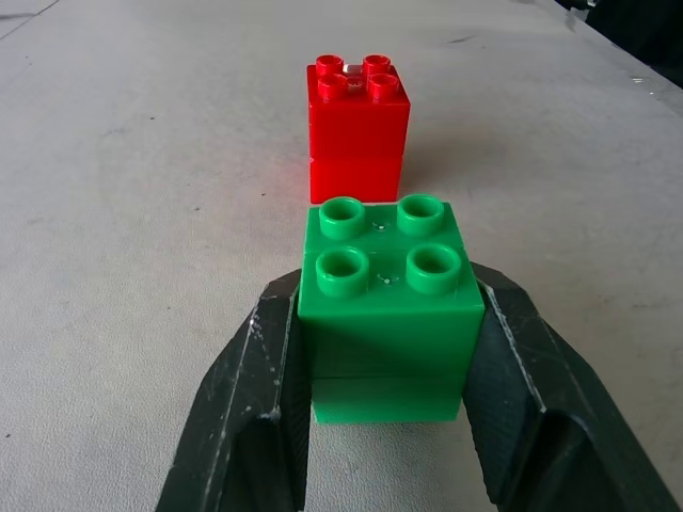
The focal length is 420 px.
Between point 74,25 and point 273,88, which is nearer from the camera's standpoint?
point 273,88

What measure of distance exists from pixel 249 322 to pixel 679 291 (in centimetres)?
12.9

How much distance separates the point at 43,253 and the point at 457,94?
0.655 feet

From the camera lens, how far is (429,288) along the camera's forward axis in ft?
0.236

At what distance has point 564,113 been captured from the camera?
210 mm

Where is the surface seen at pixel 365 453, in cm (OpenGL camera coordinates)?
(0.5, -3.9, -8.4)

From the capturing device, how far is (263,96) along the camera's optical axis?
0.707 feet

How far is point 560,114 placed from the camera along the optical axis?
0.209 metres

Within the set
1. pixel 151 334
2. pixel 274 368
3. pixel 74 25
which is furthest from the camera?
pixel 74 25

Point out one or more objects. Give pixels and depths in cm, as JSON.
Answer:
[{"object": "green cube", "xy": [386, 299], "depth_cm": 7.2}]

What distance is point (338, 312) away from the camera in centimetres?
7.1

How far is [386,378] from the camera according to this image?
82 millimetres

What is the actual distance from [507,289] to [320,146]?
85 mm

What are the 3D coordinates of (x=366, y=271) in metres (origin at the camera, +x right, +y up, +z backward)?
(0.004, -0.002, -0.073)

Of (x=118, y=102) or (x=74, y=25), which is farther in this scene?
(x=74, y=25)

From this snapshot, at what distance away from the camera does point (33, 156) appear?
0.172 metres

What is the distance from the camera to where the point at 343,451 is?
84mm

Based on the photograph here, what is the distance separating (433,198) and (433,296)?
23mm
